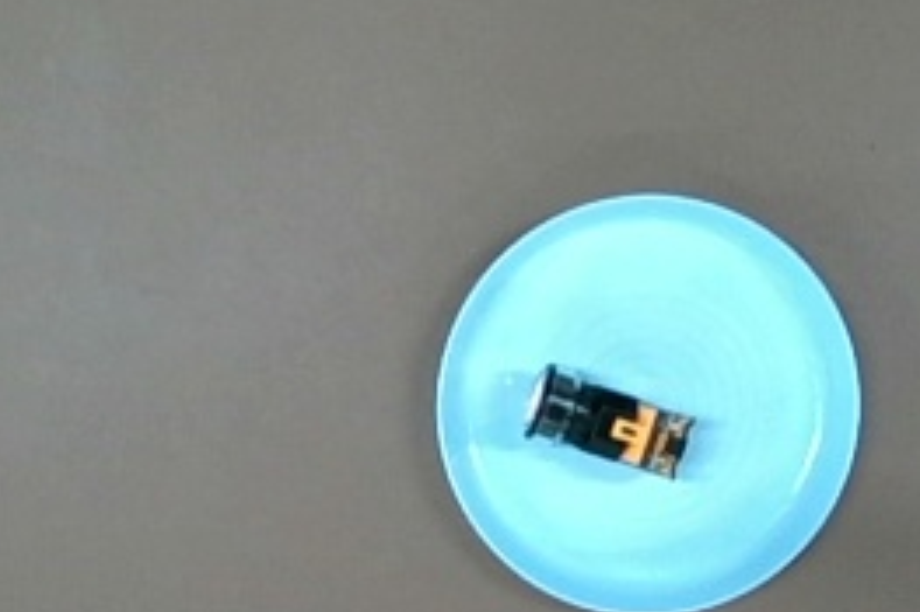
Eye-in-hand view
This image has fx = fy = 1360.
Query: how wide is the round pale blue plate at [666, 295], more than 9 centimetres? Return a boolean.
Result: true
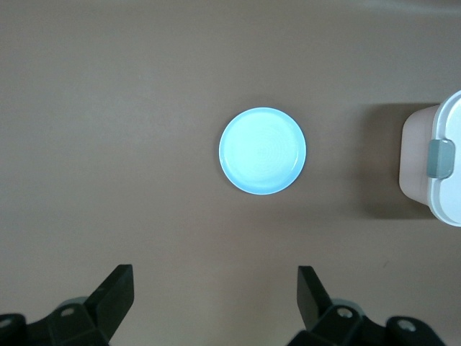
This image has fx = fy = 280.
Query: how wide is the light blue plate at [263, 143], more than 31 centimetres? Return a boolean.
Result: false
